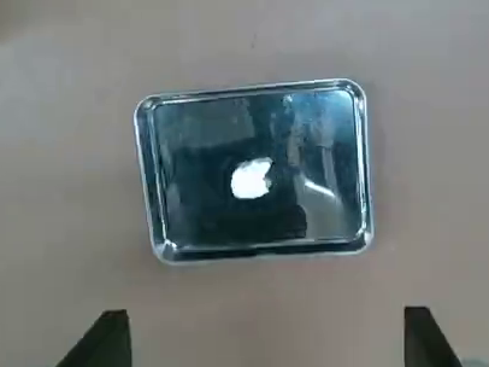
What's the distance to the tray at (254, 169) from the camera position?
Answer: 55.2 centimetres
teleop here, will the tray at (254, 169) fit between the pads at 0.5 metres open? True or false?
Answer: true
